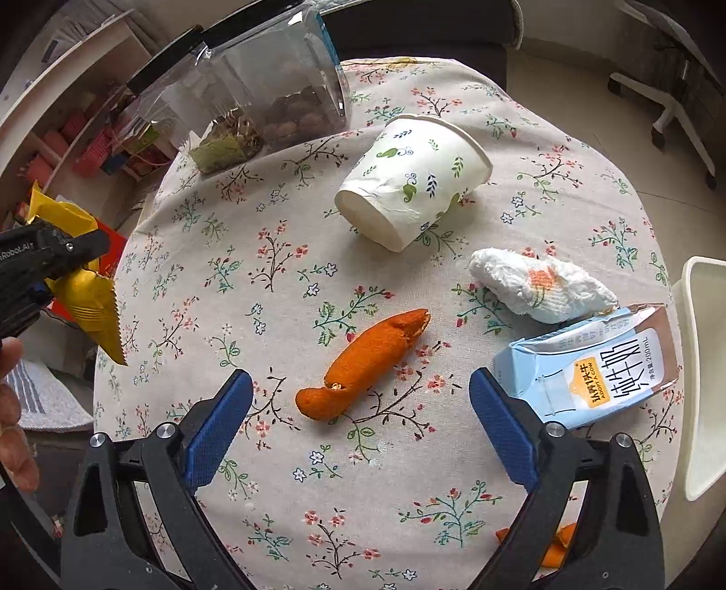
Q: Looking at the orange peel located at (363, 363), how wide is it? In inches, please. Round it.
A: 1
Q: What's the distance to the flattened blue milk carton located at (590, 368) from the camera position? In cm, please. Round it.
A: 10
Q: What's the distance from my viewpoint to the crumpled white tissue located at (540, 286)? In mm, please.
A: 125
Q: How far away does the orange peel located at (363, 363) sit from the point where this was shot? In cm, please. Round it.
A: 14
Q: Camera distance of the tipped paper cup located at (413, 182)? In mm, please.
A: 139
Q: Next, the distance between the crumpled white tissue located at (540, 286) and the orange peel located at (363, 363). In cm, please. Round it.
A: 10
